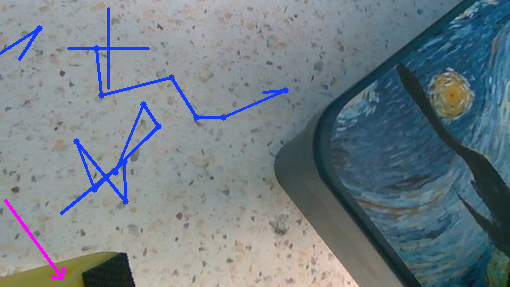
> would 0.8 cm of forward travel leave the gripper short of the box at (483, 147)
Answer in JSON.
{"answer": true}
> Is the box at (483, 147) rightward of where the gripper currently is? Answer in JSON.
{"answer": true}
